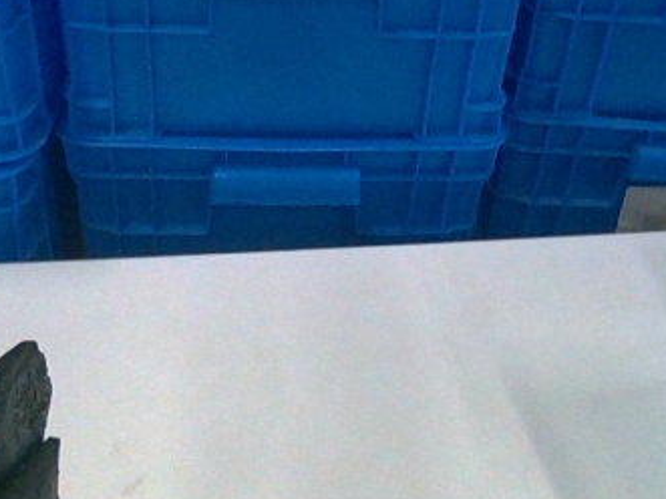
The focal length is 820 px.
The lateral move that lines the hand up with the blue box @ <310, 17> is 0.8cm left.
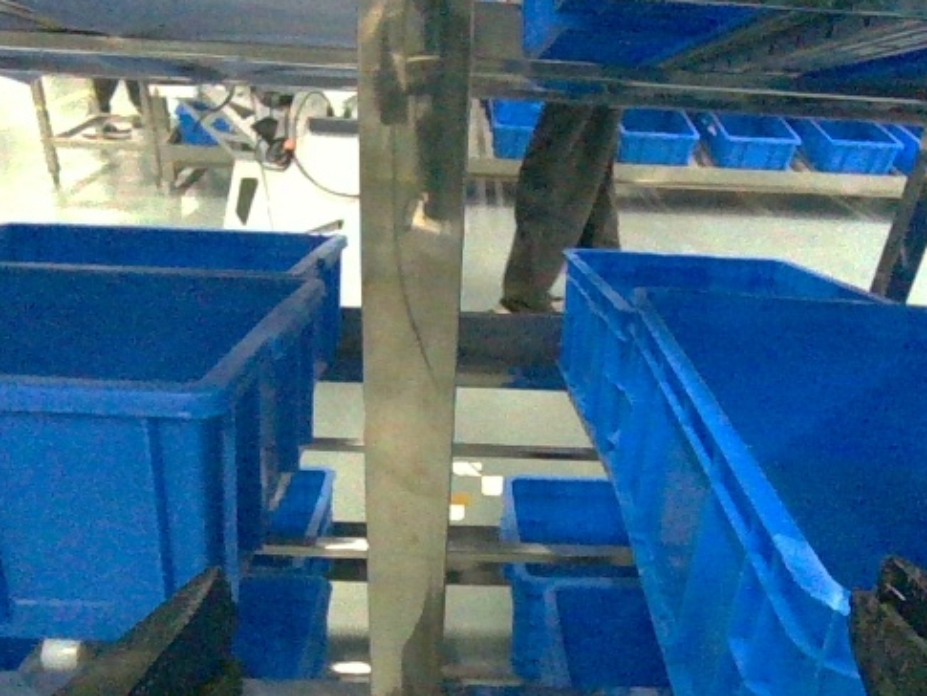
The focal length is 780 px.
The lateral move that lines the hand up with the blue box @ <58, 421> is 23.9cm left.
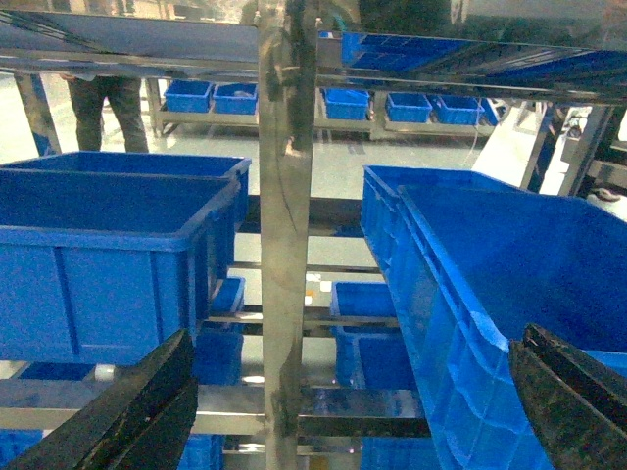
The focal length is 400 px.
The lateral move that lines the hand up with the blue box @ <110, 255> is 23.2cm left.
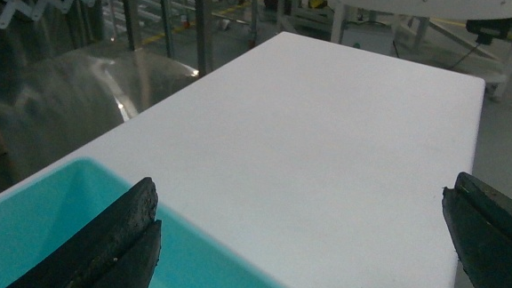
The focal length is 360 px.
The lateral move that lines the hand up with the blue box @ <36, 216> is 21.6cm left.
